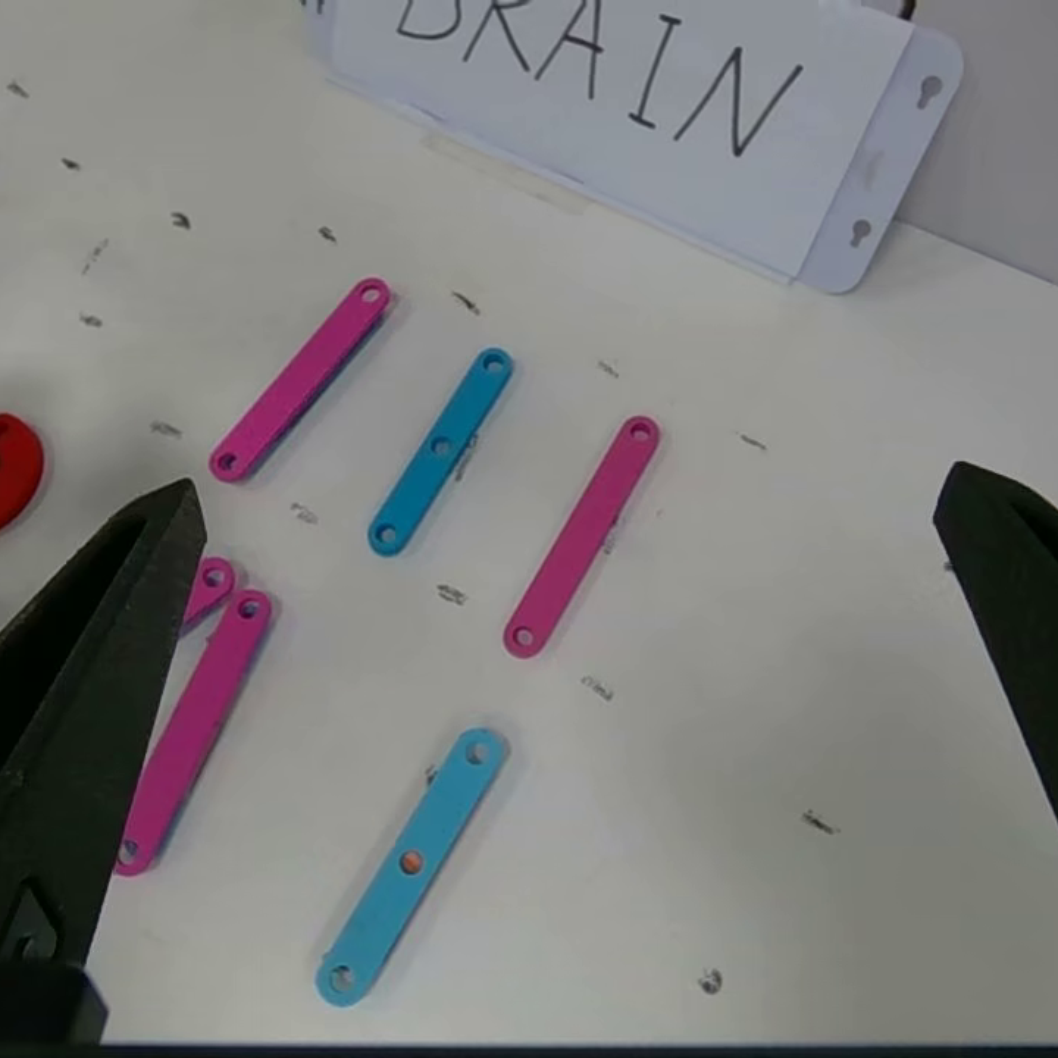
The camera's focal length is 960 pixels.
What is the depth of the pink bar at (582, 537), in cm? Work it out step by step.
Real span ≈ 12.9 cm
Endpoints: (514, 655), (651, 418)
Apparent span = √((651 - 514)² + (655 - 418)²) = 274 px
Distance = focal length · real span / apparent span = 960 · 12.9 / 274 = 45.2 cm
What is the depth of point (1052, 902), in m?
0.366
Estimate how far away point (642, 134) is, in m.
0.479
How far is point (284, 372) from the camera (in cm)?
47.2
